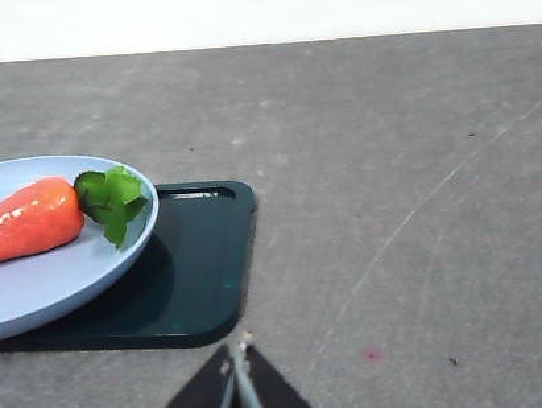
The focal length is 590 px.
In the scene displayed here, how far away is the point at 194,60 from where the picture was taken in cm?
73.5

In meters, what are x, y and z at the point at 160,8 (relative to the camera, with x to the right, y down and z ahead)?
(-0.137, -0.241, 0.749)

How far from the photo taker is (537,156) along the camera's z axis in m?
0.455

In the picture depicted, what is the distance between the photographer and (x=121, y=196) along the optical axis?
35.7cm

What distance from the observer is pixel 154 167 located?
1.594 ft

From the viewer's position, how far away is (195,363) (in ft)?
0.951

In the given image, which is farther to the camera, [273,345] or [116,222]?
[116,222]

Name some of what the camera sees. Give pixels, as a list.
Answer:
- blue plate (1, 314)

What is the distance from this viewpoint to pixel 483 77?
605mm

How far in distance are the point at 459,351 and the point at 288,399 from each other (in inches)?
8.28

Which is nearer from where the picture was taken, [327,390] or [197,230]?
[327,390]

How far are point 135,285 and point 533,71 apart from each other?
1.507 ft

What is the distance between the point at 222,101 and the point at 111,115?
0.112 m

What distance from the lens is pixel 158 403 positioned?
0.884ft

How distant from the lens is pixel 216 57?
0.734 meters

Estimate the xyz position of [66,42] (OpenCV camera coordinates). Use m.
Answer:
(-0.265, -0.208, 0.775)

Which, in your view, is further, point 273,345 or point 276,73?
point 276,73

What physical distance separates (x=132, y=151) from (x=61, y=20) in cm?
33.7
